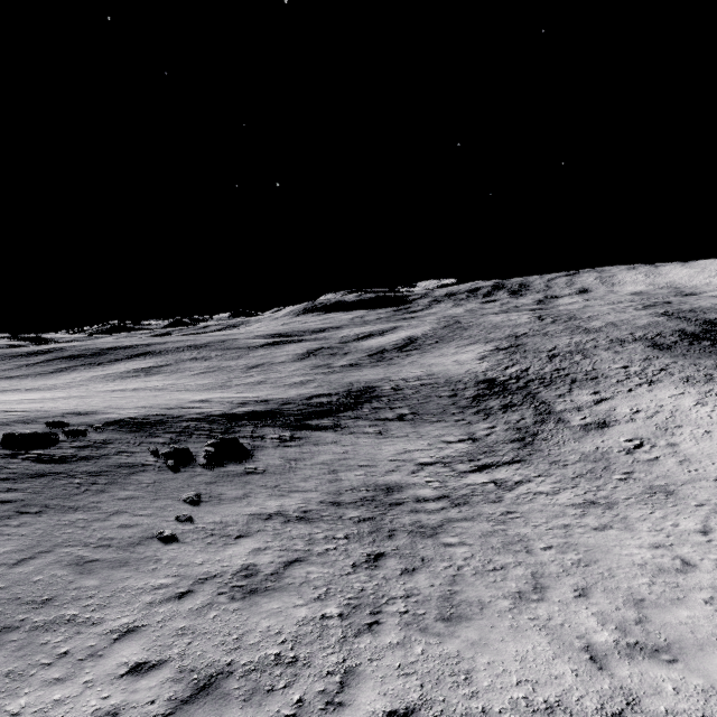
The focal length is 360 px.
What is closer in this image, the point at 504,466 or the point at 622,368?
the point at 504,466

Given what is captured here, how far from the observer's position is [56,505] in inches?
449

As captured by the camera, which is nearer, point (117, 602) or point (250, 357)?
point (117, 602)

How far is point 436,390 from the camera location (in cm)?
3628

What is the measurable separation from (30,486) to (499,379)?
3733 cm

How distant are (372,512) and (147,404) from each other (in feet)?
73.2

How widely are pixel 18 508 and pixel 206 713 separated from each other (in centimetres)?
1007

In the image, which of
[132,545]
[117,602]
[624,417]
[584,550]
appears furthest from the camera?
[624,417]

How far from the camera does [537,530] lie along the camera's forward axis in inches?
485

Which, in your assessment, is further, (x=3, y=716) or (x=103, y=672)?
(x=103, y=672)

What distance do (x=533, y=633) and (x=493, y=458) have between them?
44.7 feet

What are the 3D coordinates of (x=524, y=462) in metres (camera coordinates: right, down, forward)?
(9.09, 5.66, 19.59)

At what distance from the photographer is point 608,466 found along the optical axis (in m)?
18.2

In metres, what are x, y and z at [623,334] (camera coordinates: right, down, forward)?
(38.82, -3.53, 52.53)

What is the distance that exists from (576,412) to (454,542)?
21.2m

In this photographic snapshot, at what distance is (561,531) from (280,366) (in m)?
47.2

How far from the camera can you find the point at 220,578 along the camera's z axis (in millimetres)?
8578

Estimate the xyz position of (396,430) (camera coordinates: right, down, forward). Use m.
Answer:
(2.68, 5.16, 25.59)

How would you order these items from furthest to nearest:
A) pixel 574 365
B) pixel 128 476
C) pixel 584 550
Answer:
pixel 574 365 → pixel 128 476 → pixel 584 550

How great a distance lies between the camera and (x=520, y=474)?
59.0ft

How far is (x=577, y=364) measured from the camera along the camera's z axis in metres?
40.6

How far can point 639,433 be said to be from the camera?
22.5 meters

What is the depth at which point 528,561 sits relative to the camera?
10.2 metres
